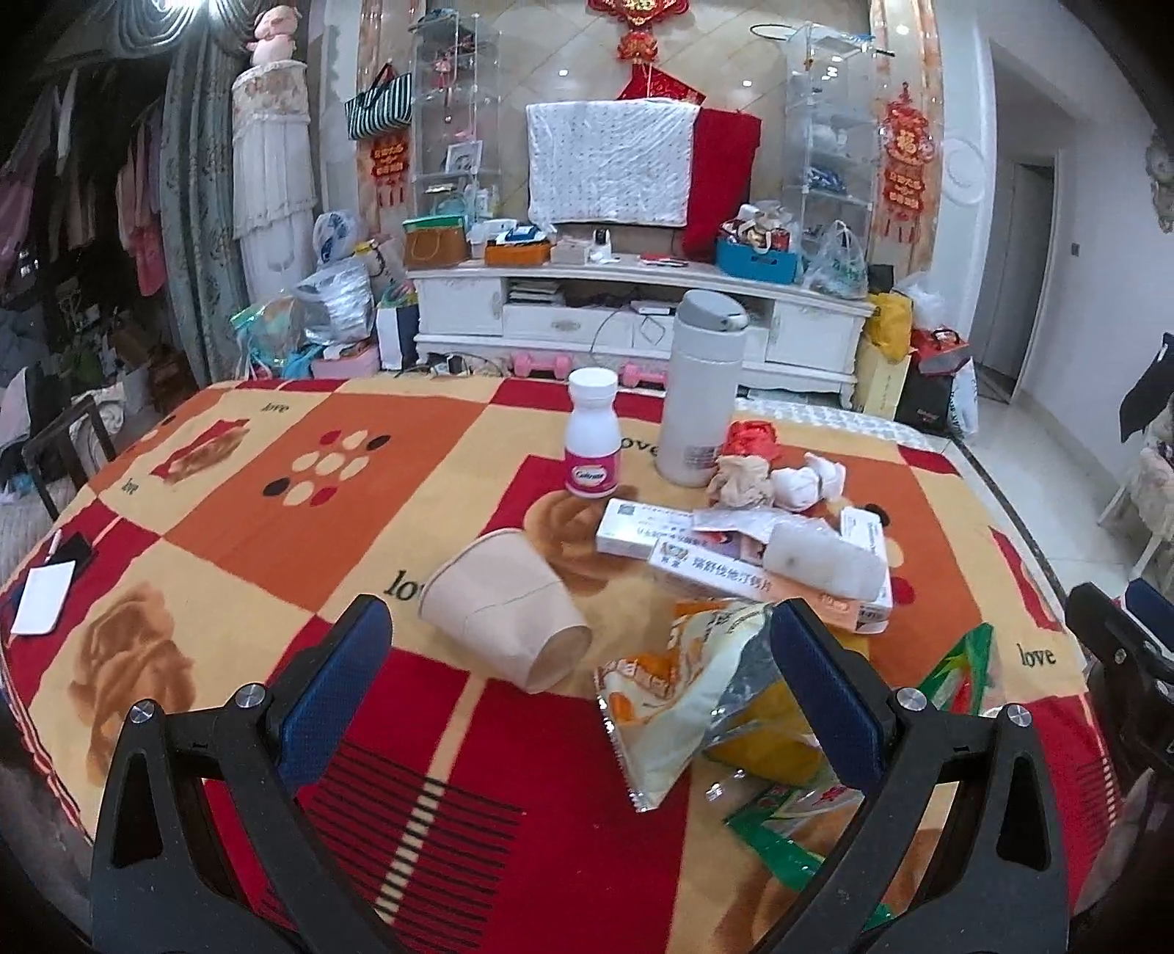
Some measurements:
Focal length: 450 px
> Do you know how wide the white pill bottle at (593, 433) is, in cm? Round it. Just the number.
5
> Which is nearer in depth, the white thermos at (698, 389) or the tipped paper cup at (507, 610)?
tipped paper cup
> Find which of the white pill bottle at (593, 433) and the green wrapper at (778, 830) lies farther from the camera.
white pill bottle
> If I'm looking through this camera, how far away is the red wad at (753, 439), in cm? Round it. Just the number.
41
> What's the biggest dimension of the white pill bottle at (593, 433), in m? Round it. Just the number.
0.11
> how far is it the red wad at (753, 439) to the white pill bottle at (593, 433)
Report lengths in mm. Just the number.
161
